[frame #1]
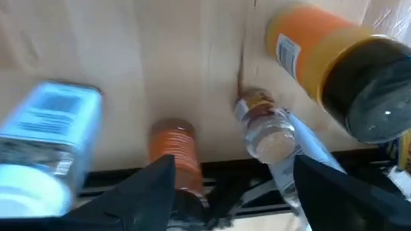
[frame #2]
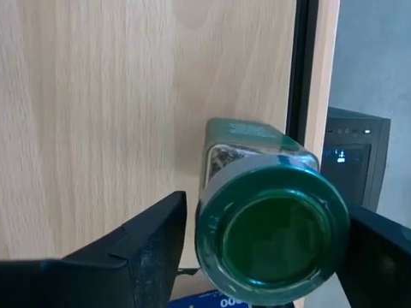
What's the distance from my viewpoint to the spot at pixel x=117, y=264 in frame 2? Close to 5.7 centimetres.
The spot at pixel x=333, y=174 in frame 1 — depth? Roughly 8.2 centimetres from the viewpoint.
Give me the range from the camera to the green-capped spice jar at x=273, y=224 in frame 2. It's 7.4 centimetres away.
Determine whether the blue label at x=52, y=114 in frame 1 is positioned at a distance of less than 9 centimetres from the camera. no
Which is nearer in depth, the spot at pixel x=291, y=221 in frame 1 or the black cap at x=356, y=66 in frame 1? The black cap at x=356, y=66 in frame 1 is closer.
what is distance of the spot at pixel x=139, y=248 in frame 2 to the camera Looks like 6.5 centimetres.
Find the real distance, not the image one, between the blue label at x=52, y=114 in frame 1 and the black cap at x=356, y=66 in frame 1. It's about 17.2 centimetres.
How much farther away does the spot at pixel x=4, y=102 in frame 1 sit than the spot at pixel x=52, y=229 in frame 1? Just about 16.5 centimetres.
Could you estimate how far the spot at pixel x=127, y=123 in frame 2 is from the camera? Looks like 17.4 centimetres.
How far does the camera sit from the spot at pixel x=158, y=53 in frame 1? Roughly 19.6 centimetres from the viewpoint.
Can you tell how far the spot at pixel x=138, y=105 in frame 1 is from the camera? About 21.8 centimetres from the camera.
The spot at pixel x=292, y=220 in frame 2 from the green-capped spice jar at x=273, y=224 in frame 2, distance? I get 0.5 centimetres.
